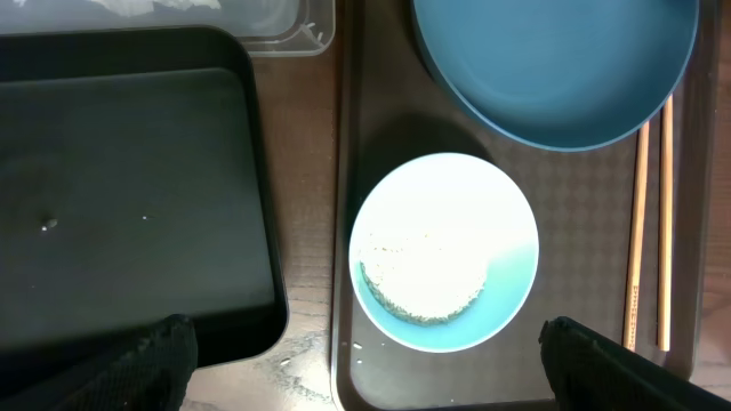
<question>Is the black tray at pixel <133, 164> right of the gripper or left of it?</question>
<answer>Left</answer>
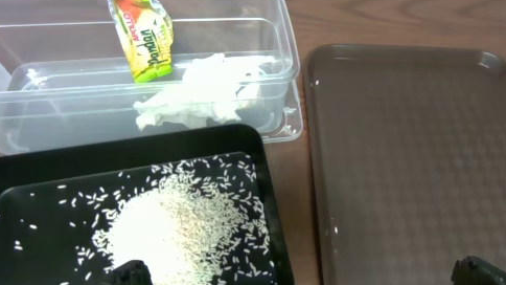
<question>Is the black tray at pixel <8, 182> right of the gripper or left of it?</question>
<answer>Left</answer>
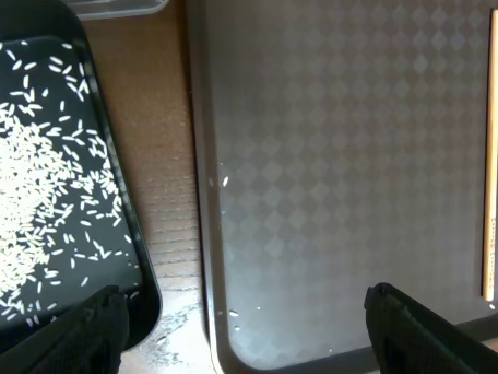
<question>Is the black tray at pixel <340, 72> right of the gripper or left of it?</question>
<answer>Right</answer>
